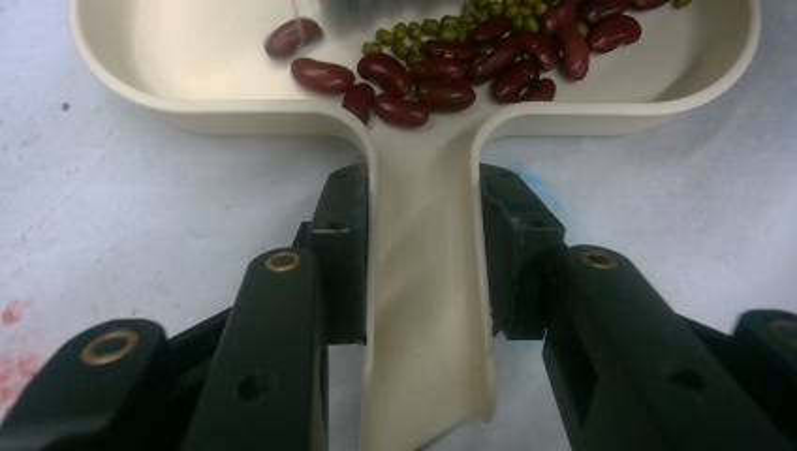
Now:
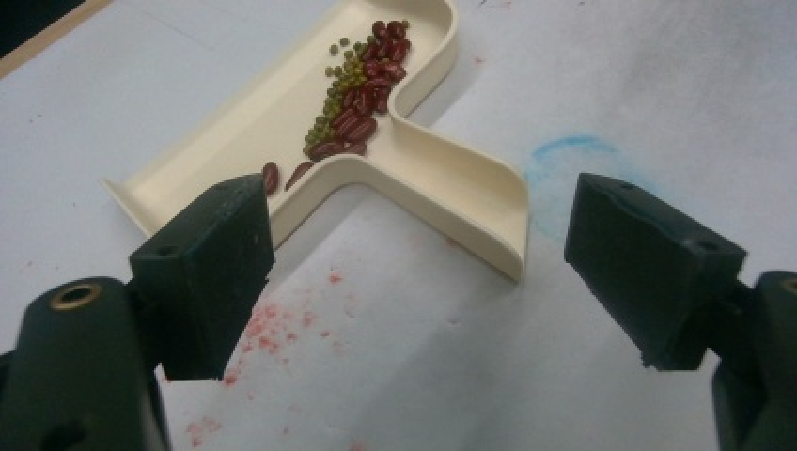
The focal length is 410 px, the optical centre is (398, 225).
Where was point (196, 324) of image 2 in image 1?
on the gripper
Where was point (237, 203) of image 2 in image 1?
on the gripper
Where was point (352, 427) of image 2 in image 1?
out of view
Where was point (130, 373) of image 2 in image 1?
on the gripper
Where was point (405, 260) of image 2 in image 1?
hidden
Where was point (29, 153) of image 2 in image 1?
out of view
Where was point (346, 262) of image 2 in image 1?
[159, 302]
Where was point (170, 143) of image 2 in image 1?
out of view
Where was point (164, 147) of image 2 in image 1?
out of view
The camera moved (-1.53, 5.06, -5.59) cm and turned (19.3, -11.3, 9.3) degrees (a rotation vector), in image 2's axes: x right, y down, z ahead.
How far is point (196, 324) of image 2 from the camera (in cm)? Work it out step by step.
Same point in image 1: it moves with the camera, so can't triangulate
Depth by eye ~ 7.2 cm
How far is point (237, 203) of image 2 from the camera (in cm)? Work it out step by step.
Same point in image 1: it moves with the camera, so can't triangulate
Depth by eye ~ 8.8 cm
